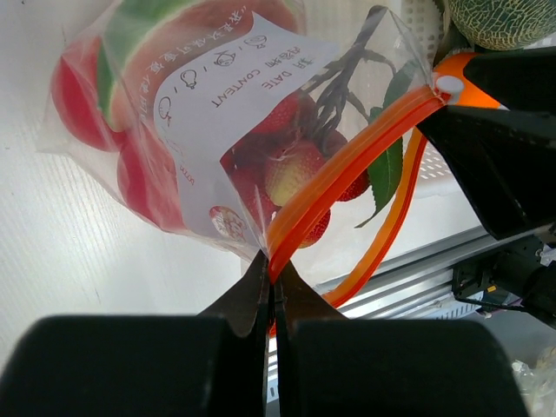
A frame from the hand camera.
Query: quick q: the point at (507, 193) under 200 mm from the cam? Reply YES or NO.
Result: YES
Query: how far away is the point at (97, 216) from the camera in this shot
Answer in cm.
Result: About 32.5 cm
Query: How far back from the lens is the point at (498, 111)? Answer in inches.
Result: About 6.0 in
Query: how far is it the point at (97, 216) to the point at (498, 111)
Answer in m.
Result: About 0.328 m
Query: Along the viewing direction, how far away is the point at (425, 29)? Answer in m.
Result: About 0.381 m
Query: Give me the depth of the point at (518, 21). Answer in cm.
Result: About 29.0 cm
